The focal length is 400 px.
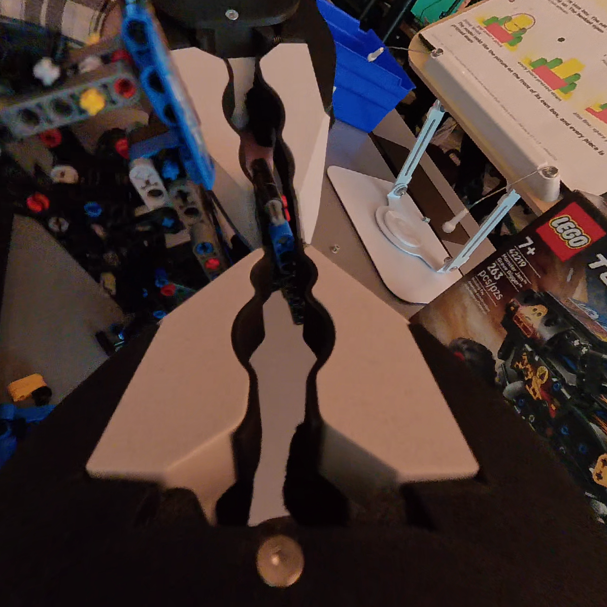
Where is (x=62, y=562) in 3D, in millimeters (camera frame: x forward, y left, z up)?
(52, 32, -34)

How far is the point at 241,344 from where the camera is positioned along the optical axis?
9.3cm

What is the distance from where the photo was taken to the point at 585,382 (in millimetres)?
275

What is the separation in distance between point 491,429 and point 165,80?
108 mm

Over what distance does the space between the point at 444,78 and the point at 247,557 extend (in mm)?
481

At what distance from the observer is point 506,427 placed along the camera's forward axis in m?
0.074

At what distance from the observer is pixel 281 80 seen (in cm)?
17.0

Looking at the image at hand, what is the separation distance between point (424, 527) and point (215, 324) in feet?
0.188

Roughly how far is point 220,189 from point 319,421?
4.32 inches

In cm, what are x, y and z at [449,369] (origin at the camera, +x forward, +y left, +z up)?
(8.5, -3.0, -1.3)

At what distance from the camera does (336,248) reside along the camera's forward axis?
0.420 m

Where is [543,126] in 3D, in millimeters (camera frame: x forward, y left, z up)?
(370, -219, 165)

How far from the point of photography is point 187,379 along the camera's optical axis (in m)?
0.079

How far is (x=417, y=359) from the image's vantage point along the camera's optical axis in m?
0.087

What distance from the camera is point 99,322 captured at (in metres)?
0.241

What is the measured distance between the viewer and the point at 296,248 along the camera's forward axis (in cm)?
13.7
